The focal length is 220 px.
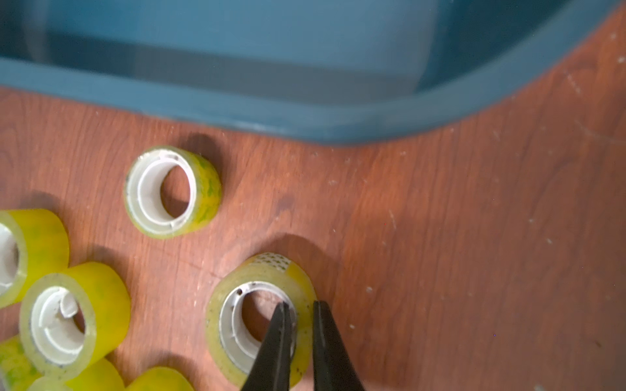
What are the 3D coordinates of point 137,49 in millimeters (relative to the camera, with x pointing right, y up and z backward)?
(-91, 73, -119)

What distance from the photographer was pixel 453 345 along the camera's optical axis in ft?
0.309

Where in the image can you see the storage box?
[271, 118]

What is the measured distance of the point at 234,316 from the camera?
98 mm

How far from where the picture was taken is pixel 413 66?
95 millimetres

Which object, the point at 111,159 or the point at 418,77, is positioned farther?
the point at 111,159

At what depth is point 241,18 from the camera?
0.109m

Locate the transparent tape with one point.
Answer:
[267,270]

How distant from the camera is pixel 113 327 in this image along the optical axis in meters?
0.110

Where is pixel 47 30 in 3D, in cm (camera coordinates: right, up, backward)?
(-15.1, 8.9, -12.8)

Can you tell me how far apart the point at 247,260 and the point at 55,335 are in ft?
0.363

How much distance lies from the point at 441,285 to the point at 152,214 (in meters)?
0.135

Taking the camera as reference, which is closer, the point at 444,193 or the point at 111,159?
the point at 444,193

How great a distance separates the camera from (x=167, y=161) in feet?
0.334

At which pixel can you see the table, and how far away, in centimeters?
[440,237], 9.5 centimeters

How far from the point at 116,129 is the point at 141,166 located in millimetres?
43

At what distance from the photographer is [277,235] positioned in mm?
106

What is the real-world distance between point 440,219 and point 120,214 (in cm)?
16.3

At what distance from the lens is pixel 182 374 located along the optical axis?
0.372ft
